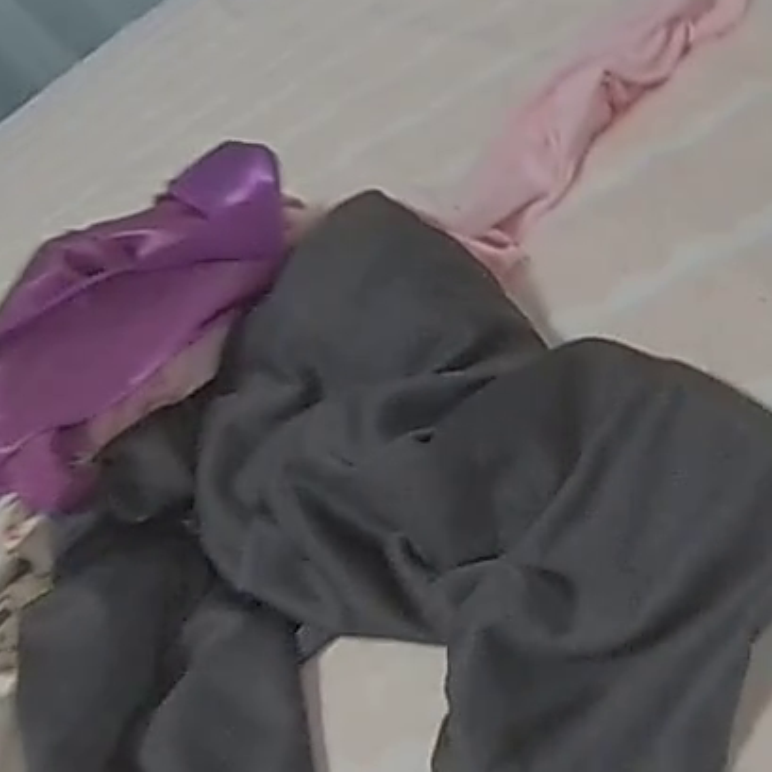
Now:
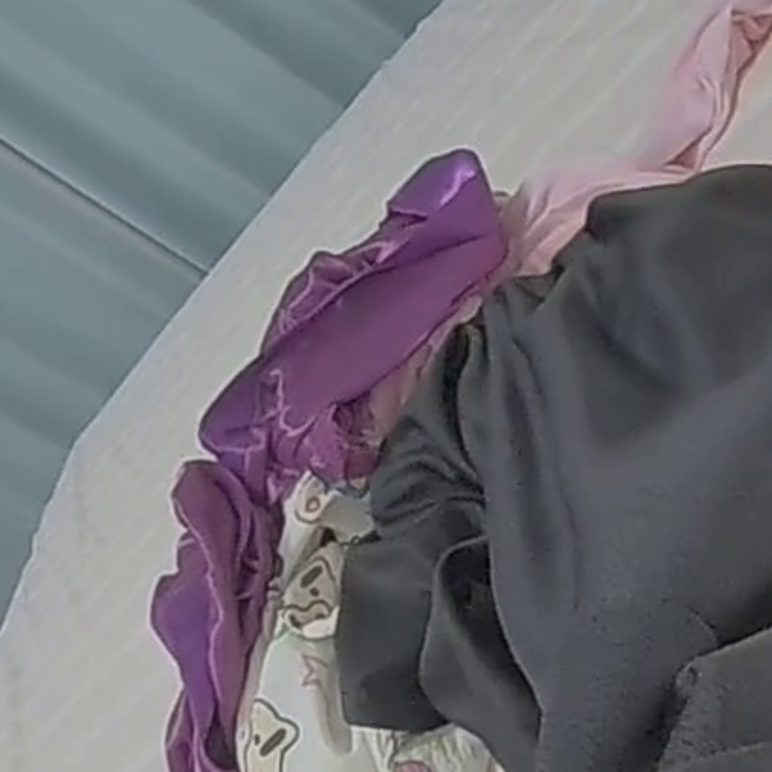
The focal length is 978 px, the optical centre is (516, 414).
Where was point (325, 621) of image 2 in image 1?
[7, 678]
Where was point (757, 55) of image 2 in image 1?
[615, 124]
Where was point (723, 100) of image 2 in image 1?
[566, 166]
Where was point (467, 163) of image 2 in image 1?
[263, 161]
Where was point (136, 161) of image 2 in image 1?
out of view
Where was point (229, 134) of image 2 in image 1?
out of view
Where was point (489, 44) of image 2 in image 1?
out of view
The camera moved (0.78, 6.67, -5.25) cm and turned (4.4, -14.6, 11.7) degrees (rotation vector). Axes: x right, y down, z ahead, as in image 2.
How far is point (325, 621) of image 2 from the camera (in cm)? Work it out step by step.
In image 1: (7, 678)
Lens distortion: too large to triangulate
Depth ≈ 42.9 cm
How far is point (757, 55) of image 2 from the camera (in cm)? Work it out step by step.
In image 1: (615, 124)
Lens distortion: too large to triangulate
Depth ≈ 48.7 cm
